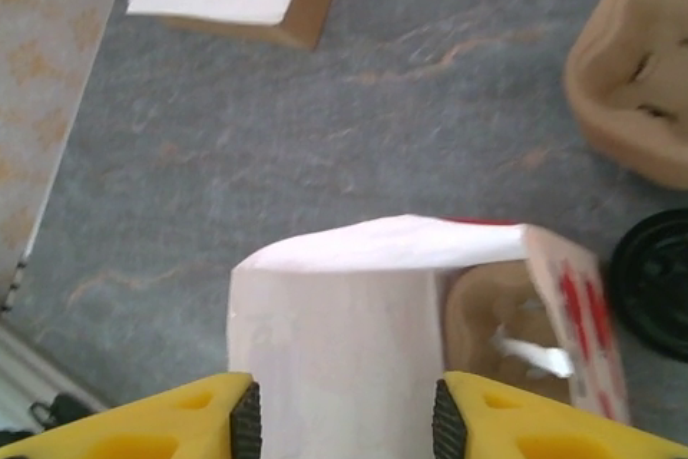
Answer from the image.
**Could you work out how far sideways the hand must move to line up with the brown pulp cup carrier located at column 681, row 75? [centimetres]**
Roughly 19.8 centimeters right for the brown pulp cup carrier located at column 681, row 75.

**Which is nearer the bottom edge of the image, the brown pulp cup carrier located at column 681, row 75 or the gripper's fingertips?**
The gripper's fingertips are closer to the bottom edge than the brown pulp cup carrier located at column 681, row 75.

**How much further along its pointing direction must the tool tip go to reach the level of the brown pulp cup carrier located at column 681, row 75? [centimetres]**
Approx. 25.5 centimeters.

